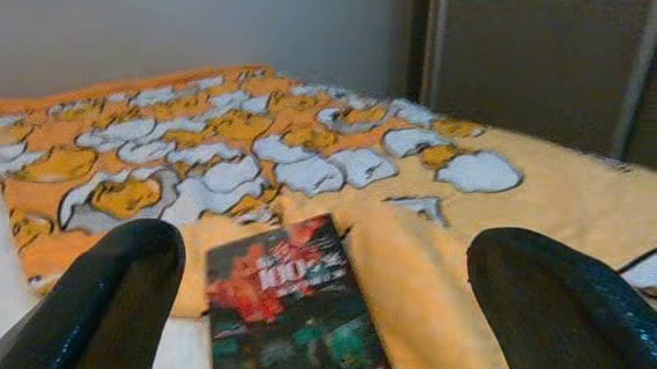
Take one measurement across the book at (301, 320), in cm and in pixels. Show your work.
Physical size ~ 13.2 cm
Endpoints: (212, 348), (363, 301)
Size in the image = sqrt((363 - 212)**2 + (348 - 301)**2) = 158 px
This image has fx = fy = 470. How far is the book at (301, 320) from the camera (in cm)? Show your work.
Depth = focal length * physical size / size in the image = 470 * 13.2 / 158 = 39.3 cm
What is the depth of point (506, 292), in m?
0.092
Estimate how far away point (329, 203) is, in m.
0.621
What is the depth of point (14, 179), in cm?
73.5
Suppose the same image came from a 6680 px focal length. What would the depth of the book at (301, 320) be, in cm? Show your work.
Depth = focal length * physical size / size in the image = 6680 * 13.2 / 158 = 558.1 cm
